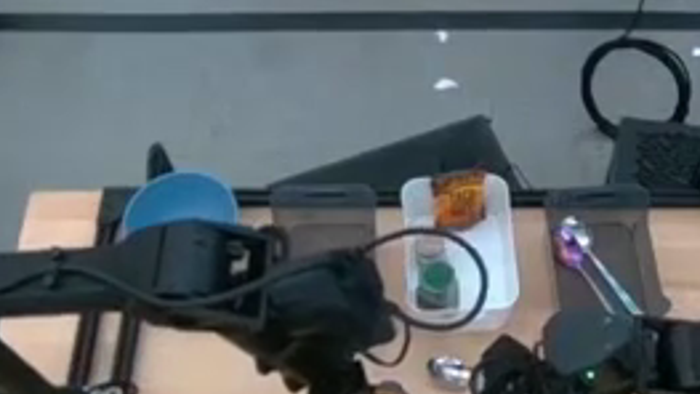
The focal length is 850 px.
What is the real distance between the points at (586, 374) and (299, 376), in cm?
24.3
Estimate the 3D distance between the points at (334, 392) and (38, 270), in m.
0.247
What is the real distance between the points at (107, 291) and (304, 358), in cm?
16.5
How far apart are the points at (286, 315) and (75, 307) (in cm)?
15.4
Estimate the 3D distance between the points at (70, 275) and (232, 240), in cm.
11.7
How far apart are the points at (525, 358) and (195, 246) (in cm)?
32.8
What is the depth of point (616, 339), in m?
0.706
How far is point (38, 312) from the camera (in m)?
0.631
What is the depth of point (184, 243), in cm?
59.6
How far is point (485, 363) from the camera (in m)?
0.783
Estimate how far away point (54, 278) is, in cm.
61.1
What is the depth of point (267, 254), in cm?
63.1
